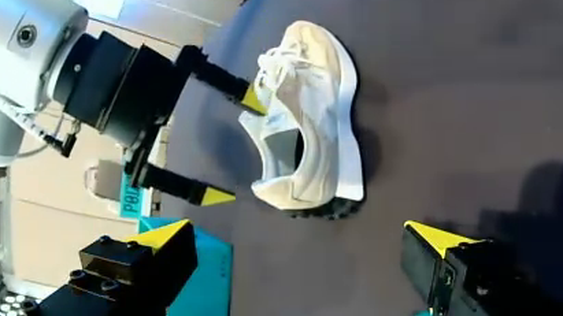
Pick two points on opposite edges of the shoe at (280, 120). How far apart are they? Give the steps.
True size ≈ 13.6 cm
Endpoints: (241, 123), (349, 116)
Size in pixels = √((349 - 241)² + (123 - 116)²) = 108 px
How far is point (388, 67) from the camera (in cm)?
34.8
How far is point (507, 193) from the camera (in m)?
0.20
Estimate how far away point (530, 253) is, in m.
0.17
